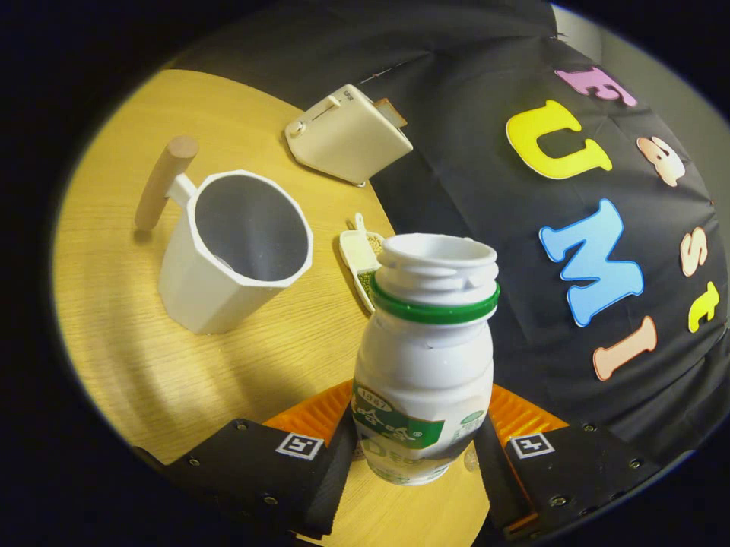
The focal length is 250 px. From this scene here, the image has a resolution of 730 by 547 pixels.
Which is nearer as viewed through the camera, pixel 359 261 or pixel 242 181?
pixel 242 181

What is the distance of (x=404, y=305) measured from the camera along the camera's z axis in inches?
2.86

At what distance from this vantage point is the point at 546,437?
52 mm

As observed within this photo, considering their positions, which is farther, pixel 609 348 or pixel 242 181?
pixel 609 348

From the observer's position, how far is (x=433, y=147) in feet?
2.417

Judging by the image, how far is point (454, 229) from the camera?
0.708 m

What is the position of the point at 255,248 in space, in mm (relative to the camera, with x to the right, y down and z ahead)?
(-89, -24, 188)

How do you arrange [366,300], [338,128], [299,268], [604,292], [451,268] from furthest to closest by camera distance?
[604,292], [338,128], [366,300], [299,268], [451,268]

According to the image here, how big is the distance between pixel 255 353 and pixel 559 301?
0.746 meters

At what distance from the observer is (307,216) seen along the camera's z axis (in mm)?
381

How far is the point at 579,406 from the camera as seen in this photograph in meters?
0.484

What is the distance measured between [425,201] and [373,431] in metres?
0.771

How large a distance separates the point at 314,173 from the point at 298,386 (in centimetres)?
46.1

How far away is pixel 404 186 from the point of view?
788 mm

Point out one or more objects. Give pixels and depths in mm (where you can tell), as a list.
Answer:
- cream box-like appliance [347, 137]: 432 mm
- small white scoop [359, 263]: 397 mm
- white faceted cup [234, 251]: 196 mm
- light wooden table [155, 365]
- orange ribbed coaster [515, 414]: 80 mm
- wooden handle [163, 181]

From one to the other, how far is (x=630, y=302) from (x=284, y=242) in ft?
2.942

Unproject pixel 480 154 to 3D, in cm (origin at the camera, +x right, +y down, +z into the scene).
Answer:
(34.7, -45.4, 66.1)

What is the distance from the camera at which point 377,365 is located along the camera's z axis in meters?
0.081
